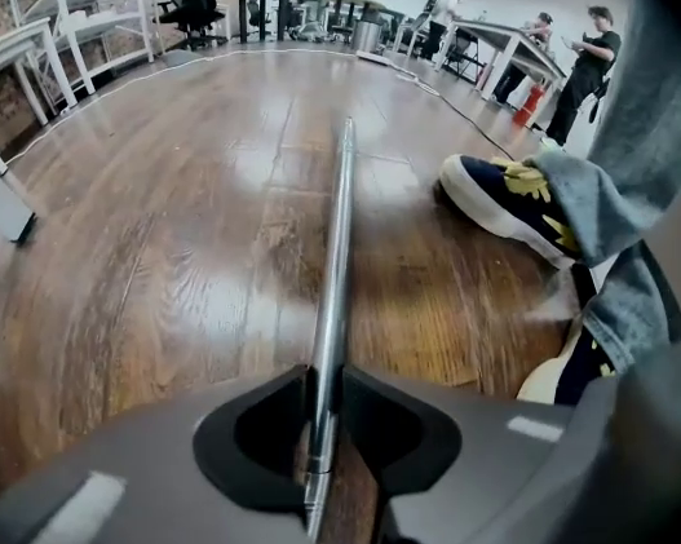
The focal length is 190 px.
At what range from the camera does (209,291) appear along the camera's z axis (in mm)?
112

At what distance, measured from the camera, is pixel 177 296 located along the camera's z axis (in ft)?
0.34

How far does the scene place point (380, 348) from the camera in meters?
0.12

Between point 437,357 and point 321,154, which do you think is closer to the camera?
point 437,357

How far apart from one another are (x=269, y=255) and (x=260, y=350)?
66 millimetres

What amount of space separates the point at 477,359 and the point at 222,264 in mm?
203

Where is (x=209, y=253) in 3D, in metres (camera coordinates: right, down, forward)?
(-0.096, -0.014, 0.125)

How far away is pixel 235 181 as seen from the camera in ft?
0.53

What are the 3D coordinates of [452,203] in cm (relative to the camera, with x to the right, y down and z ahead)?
(13.5, -8.1, 21.3)

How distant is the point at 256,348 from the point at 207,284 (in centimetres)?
5.6

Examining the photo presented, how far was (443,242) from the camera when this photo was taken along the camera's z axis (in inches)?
6.98

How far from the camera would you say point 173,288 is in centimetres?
10.7

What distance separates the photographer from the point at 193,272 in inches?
4.55

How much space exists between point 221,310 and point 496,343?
0.701 ft

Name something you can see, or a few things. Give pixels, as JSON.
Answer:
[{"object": "handle", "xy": [337, 233]}]

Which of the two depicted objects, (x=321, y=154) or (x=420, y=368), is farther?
(x=321, y=154)

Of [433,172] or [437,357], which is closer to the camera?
[437,357]

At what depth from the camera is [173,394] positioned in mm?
92
